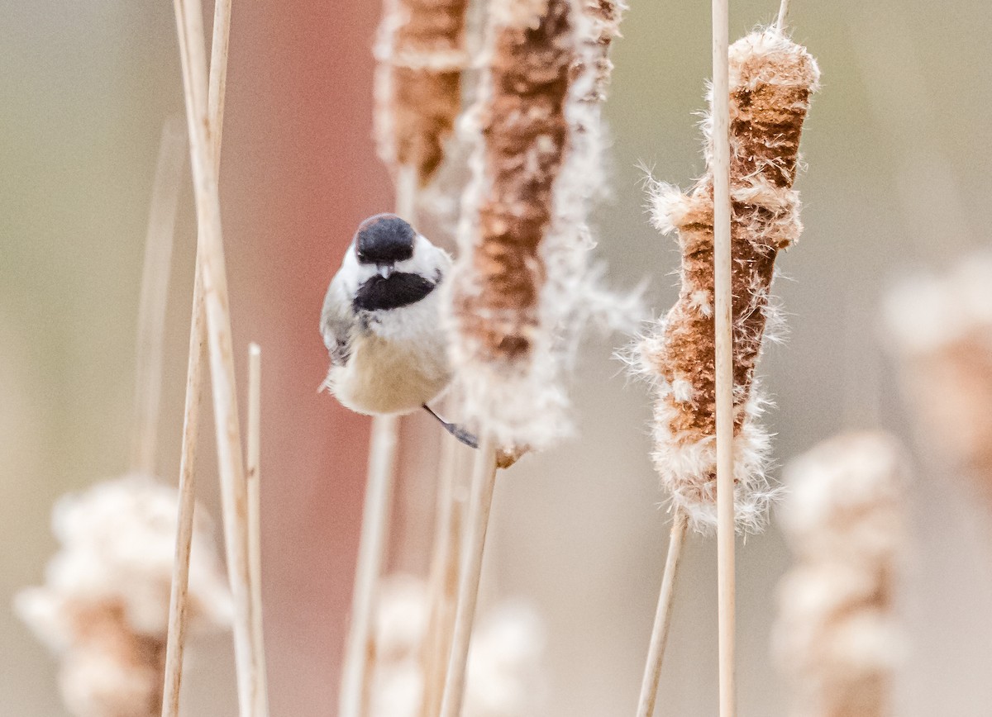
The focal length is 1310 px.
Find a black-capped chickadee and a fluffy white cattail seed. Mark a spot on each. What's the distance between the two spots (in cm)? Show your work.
Black-capped chickadee: at (388, 323), depth ≈ 47.9 cm
Fluffy white cattail seed: at (753, 247), depth ≈ 37.8 cm
Offset across the image ≈ 11.5 cm
Depth offset = 47.9 - 37.8 = 10.1 cm
Total distance = √(offset across the image² + depth offset²) = √(11.5² + 10.1²) = 15.3 cm
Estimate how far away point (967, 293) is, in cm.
58.8
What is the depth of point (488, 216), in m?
0.34
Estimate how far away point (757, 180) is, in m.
0.37
